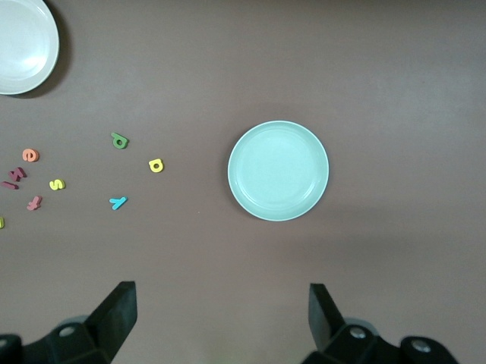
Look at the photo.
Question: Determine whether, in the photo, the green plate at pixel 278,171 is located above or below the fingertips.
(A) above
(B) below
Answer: A

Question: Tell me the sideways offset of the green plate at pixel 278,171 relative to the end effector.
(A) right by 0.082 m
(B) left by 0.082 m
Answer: A

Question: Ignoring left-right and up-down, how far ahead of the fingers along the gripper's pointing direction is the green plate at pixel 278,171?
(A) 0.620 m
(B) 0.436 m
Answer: B

